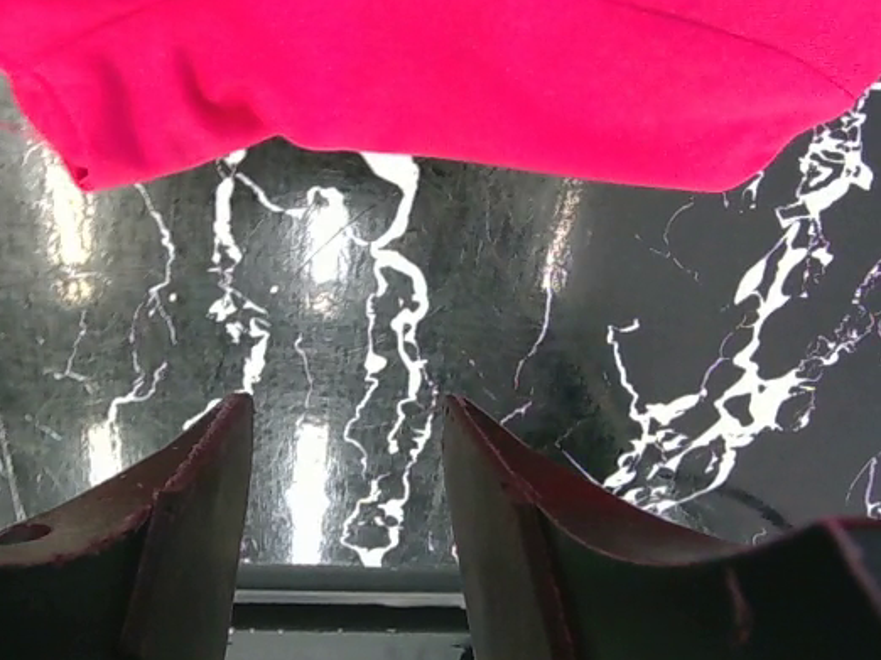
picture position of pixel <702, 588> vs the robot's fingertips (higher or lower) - lower
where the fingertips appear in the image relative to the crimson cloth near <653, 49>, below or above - below
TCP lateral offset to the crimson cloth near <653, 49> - 3 inches to the right
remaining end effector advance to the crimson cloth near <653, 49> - 3 inches
